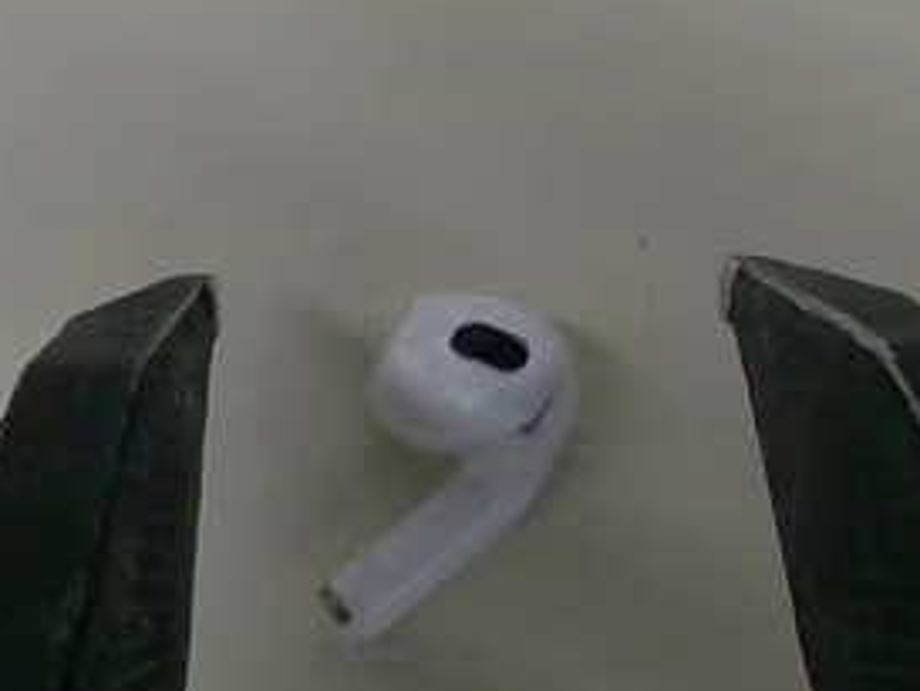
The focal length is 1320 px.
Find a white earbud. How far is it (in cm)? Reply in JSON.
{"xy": [473, 379], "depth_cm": 11.0}
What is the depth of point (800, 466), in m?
0.09
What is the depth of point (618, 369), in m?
0.12
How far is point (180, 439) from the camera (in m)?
0.08
